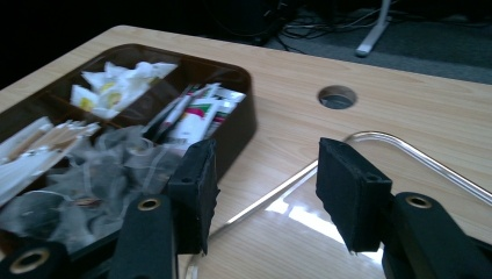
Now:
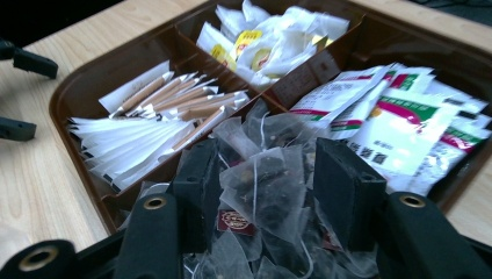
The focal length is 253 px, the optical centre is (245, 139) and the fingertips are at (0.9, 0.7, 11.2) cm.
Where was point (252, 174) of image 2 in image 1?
[94, 170]
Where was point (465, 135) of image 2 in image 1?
[225, 114]
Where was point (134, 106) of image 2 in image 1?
[18, 155]
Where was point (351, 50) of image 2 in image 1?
[185, 82]
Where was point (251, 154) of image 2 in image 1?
[95, 158]
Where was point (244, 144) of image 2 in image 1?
[91, 154]
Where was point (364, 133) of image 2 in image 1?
[177, 129]
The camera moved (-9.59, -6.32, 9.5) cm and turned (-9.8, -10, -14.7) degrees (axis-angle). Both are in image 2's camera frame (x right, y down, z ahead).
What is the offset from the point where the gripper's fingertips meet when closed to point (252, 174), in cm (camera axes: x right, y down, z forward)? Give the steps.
Match in image 1: (94, 170)
Lens distortion: small
Corrected for the turn = (94, 170) rotated by (9.8, 10, 14.7) degrees = (150, 95)
Parallax in x = 150 − 252 = -102 px
Pixels from centre = 150 − 245 = -95 px
Depth = (focal length × move right − pixels from centre × move ahead) ÷ parallax = (253 × (-9.59) − (-95) × 9.5) ÷ (-102) = (-2426.27 − (-902.5)) ÷ (-102) = -1523.77 ÷ (-102) = 14.9 cm
Right of the camera = (x − centre x) × depth ÷ focal length = (252 − 245) × 14.9 ÷ 253 = 0.4 cm
Down from the camera = (y − centre y) × depth ÷ focal length = (174 − 139) × 14.9 ÷ 253 = 2.1 cm
From the fingertips = (right, down, depth) − fingertips = (0.4, 2.1, 14.9) − (0.9, 0.7, 11.2) = (-0.5, 1.4, 3.7) cm
Would closing now pinch that exact spot? no
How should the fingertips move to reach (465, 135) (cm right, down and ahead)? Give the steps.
Match in image 1: (225, 114)
Lens distortion: small
Corrected for the turn = (225, 114) rotated by (9.8, 10, 14.7) degrees = (282, 71)
Parallax in x = 282 − 465 = -183 px
Pixels from centre = 282 − 245 = 37 px
Depth = (focal length × move right − pixels from centre × move ahead) ÷ parallax = (253 × (-9.59) − 37 × 9.5) ÷ (-183) = (-2426.27 − 351.5) ÷ (-183) = -2777.77 ÷ (-183) = 15.2 cm
Right of the camera ≈ 13.4 cm
Down from the camera ≈ -0.2 cm
From the fingertips = (right, down, depth) − fingertips = (13.4, -0.2, 15.2) − (0.9, 0.7, 11.2) = (12.5, -0.9, 4.0) cm
Would closing now pinch that exact spot? no
